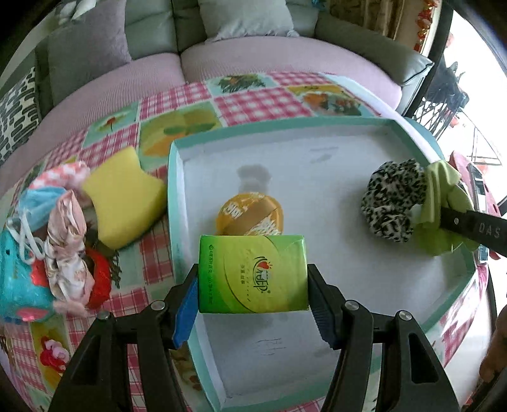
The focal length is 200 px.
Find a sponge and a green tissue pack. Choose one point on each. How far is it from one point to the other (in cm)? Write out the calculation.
Sponge: pixel (123, 196), depth ~ 14.1 cm
Green tissue pack: pixel (253, 272), depth ~ 10.4 cm
Gap across the image ~ 12.2 cm
Depth gap = 14.1 - 10.4 = 3.7 cm
Straight-line distance = sqrt(gap across the image**2 + depth gap**2) = sqrt(12.2**2 + 3.7**2) = 12.7 cm
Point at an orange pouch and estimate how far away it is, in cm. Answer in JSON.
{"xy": [250, 215], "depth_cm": 14.4}
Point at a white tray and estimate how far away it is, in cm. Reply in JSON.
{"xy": [317, 148], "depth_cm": 19.9}
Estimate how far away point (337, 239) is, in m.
0.153
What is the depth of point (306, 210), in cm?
16.5
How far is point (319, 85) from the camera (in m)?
0.291
